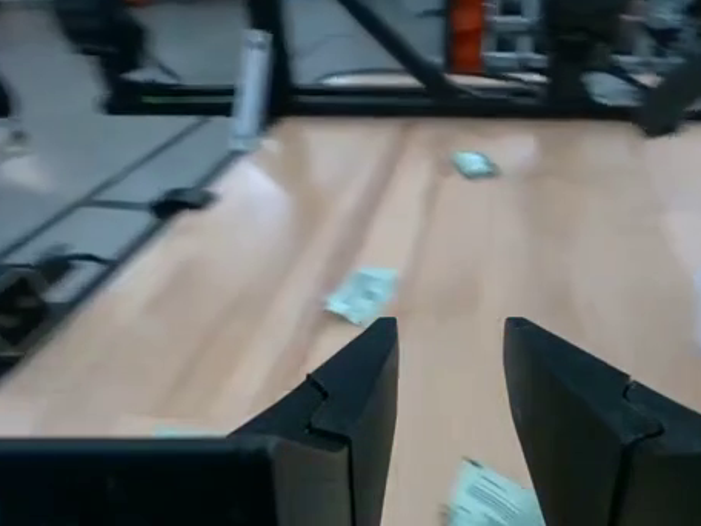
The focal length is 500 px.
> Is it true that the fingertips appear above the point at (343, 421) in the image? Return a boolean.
true
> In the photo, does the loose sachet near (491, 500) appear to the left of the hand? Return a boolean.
false
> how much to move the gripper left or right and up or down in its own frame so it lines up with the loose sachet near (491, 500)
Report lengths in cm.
right: 3.0, down: 12.6
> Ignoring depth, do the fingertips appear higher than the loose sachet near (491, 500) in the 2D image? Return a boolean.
true
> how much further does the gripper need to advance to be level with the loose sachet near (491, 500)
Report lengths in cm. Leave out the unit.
7.2
